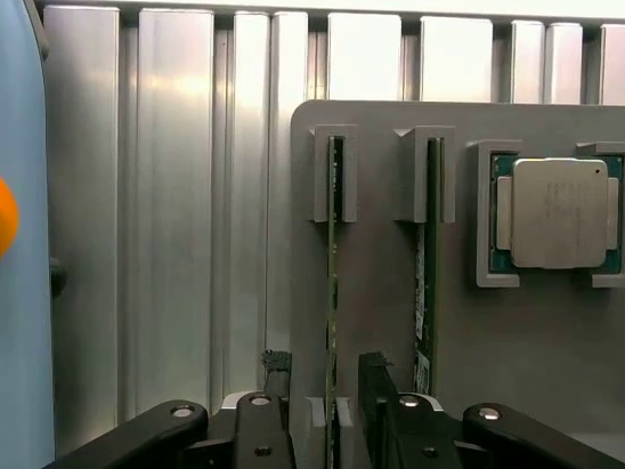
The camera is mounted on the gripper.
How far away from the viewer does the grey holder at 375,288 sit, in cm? 18.7 cm
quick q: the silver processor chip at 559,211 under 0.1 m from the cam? No
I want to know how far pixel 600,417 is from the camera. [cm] 19.6 cm
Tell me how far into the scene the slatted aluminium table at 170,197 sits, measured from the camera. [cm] 19.0 cm
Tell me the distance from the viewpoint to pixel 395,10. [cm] 19.0 cm
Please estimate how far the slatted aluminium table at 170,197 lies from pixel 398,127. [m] 0.101 m
